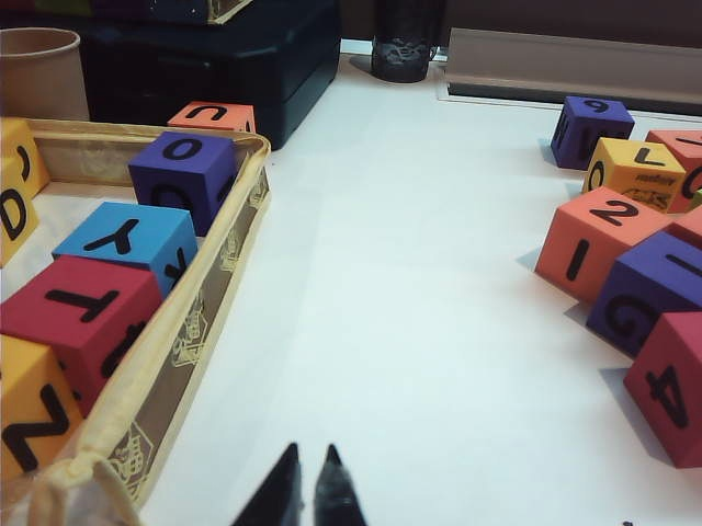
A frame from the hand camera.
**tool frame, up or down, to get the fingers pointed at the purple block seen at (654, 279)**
down

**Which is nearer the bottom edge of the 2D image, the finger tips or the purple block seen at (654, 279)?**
the finger tips

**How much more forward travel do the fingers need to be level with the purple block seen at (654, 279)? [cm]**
about 15.7 centimeters

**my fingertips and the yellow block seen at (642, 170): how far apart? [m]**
about 0.356 meters

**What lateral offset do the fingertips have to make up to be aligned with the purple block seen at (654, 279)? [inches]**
right: 6.2 inches

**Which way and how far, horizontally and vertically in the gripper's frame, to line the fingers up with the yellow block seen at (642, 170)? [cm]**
right: 20.9 centimeters and down: 3.6 centimeters

